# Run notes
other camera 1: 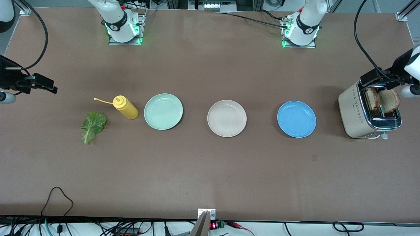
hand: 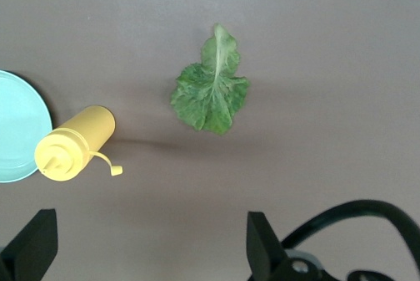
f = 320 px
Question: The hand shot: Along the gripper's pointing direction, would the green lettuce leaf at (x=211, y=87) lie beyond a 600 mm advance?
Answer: no

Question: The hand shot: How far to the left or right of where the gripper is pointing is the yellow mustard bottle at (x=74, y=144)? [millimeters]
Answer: left: 111

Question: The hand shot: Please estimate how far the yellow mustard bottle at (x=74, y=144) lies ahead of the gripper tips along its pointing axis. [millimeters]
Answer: 228

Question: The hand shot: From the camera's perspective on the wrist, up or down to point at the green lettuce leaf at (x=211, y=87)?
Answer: up

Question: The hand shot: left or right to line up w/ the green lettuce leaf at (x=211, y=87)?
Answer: right

